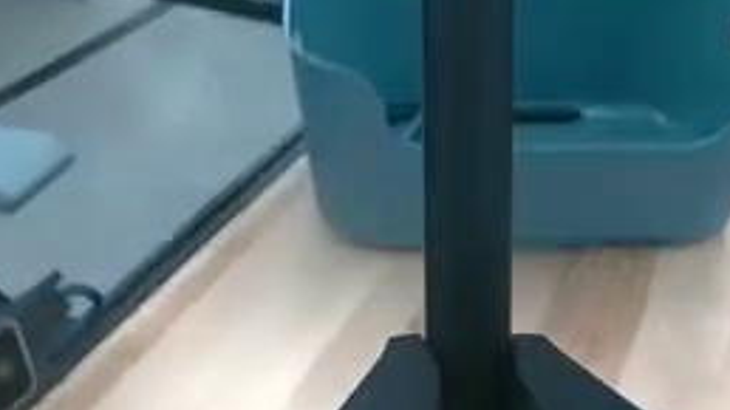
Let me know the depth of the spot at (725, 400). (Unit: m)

About 0.424 m.

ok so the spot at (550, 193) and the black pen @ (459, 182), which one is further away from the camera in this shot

The spot at (550, 193).

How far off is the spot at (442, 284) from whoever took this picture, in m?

About 0.100 m.

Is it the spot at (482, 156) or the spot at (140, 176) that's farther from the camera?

The spot at (140, 176).

